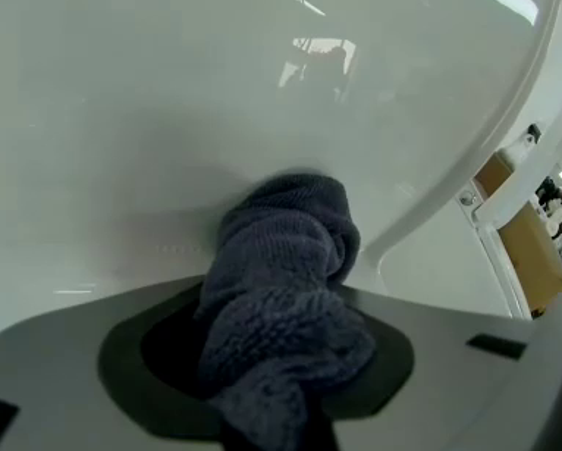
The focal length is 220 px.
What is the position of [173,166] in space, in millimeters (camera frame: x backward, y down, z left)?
(-84, -23, 45)

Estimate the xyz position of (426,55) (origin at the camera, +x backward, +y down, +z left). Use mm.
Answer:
(-81, -79, -77)

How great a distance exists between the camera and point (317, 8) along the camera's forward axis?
5.3 cm

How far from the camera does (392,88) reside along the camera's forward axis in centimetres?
9.5

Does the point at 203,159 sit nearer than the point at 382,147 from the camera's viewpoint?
Yes

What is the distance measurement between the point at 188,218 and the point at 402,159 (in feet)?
0.459

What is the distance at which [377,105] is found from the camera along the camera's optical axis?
100mm

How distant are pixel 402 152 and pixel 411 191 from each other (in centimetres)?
5.1

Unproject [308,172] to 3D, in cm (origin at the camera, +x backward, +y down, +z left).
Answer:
(-12.7, -3.0, -1.7)

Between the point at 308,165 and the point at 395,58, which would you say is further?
the point at 308,165

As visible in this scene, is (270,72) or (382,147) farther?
(382,147)

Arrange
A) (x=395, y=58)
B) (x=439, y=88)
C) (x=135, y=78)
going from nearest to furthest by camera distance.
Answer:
(x=135, y=78) < (x=395, y=58) < (x=439, y=88)

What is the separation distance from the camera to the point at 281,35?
0.188 ft

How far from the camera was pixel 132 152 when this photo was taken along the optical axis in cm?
6.9

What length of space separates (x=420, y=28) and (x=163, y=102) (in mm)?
119

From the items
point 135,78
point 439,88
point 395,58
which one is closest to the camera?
point 135,78

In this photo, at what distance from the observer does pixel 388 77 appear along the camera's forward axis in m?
0.088

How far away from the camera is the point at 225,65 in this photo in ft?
0.192

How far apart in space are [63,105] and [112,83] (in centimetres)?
2.1

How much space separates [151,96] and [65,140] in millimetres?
39

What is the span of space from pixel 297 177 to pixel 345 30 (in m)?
0.078

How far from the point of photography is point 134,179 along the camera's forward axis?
0.081 meters

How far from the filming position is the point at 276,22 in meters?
0.053
